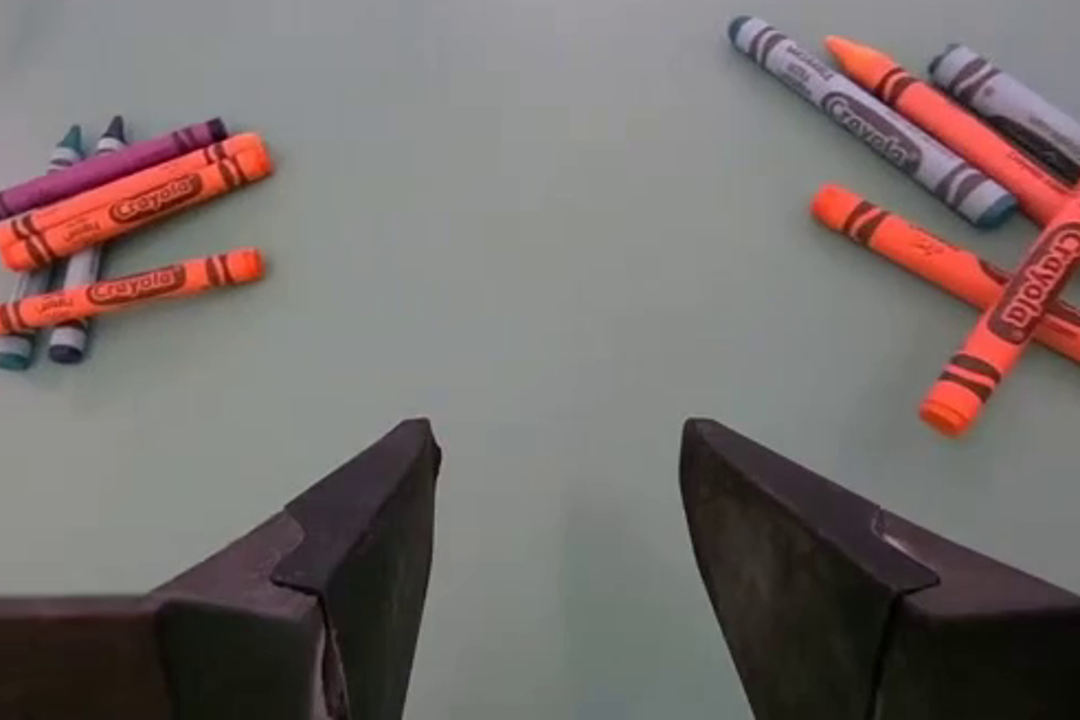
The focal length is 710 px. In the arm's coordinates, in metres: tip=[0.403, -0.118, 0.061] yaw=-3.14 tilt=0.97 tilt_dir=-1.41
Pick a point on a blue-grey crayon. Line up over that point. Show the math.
Blue-grey crayon: pixel (960, 185)
Spot straight below the gripper: (592, 550)
Error right in the image ~ 0.089 m
Error up in the image ~ 0.070 m
Image right, in the arm's axes = (cos(yaw), sin(yaw)) = (cos(-3.14), sin(-3.14)) = (-1.000, -0.002)
Image up, in the arm's axes = (-sin(yaw), cos(yaw)) = (0.002, -1.000)
Move = error right * image right + error up * image up = 0.089 * (-1.000, -0.002) + 0.070 * (0.002, -1.000) = (-0.089, -0.070) m
Goal = tip + move = (0.403, -0.118) + (-0.089, -0.070) = (0.314, -0.188) m
Distance to move = sqrt((-0.089)**2 + (-0.070)**2) = 0.113 m
Lined up before the move (within 0.02 m)? 0.113 >= 0.02, so no
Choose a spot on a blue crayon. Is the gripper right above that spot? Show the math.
Blue crayon: pixel (14, 345)
Spot straight below the gripper: (592, 550)
Error right in the image ~ -0.164 m
Error up in the image ~ 0.067 m
Image right, in the arm's axes = (cos(yaw), sin(yaw)) = (cos(-3.14), sin(-3.14)) = (-1.000, -0.002)
Image up, in the arm's axes = (-sin(yaw), cos(yaw)) = (0.002, -1.000)
Move = error right * image right + error up * image up = -0.164 * (-1.000, -0.002) + 0.067 * (0.002, -1.000) = (0.164, -0.067) m
Goal = tip + move = (0.403, -0.118) + (0.164, -0.067) = (0.567, -0.185) m
Distance to move = sqrt(0.164**2 + (-0.067)**2) = 0.177 m
Lined up (within 0.02 m)? 0.177 >= 0.02, so no
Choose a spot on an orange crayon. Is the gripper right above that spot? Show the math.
Orange crayon: pixel (233, 268)
Spot straight below the gripper: (592, 550)
Error right in the image ~ -0.093 m
Error up in the image ~ 0.080 m
Image right, in the arm's axes = (cos(yaw), sin(yaw)) = (cos(-3.14), sin(-3.14)) = (-1.000, -0.002)
Image up, in the arm's axes = (-sin(yaw), cos(yaw)) = (0.002, -1.000)
Move = error right * image right + error up * image up = -0.093 * (-1.000, -0.002) + 0.080 * (0.002, -1.000) = (0.093, -0.080) m
Goal = tip + move = (0.403, -0.118) + (0.093, -0.080) = (0.496, -0.198) m
Distance to move = sqrt(0.093**2 + (-0.080)**2) = 0.123 m
Lined up (within 0.02 m)? 0.123 >= 0.02, so no
